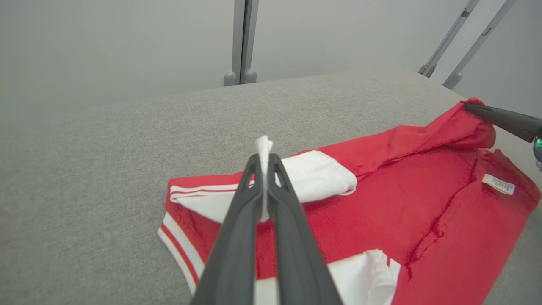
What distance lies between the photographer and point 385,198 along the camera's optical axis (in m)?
0.221

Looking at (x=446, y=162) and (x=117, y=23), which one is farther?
(x=117, y=23)

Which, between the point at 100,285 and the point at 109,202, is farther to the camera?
the point at 109,202

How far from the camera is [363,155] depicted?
0.241m

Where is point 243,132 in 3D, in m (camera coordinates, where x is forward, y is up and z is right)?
(0.264, 0.019, -0.035)

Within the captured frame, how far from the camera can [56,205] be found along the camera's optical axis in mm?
169

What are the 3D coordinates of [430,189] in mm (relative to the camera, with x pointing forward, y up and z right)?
(236, -49, 186)

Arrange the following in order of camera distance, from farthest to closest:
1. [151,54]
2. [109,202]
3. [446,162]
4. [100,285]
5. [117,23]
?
[151,54] → [117,23] → [446,162] → [109,202] → [100,285]

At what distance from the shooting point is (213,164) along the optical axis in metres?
0.222

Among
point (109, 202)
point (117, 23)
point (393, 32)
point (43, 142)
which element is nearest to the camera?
point (109, 202)

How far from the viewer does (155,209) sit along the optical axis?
0.179m

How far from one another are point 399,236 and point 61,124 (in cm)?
40.2

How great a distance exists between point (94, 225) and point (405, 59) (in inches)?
48.23

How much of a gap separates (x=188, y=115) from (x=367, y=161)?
0.235 metres

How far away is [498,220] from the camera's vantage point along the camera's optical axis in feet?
0.691

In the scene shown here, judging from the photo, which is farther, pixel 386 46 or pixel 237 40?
pixel 386 46

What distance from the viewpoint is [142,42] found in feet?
1.528

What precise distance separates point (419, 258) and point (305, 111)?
22.3cm

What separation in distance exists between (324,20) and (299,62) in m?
0.145

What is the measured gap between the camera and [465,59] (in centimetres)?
94.8

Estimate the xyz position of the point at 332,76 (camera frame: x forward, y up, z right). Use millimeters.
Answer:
(458, 158, 137)

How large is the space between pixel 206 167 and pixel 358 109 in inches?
10.33

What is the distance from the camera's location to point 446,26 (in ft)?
3.028
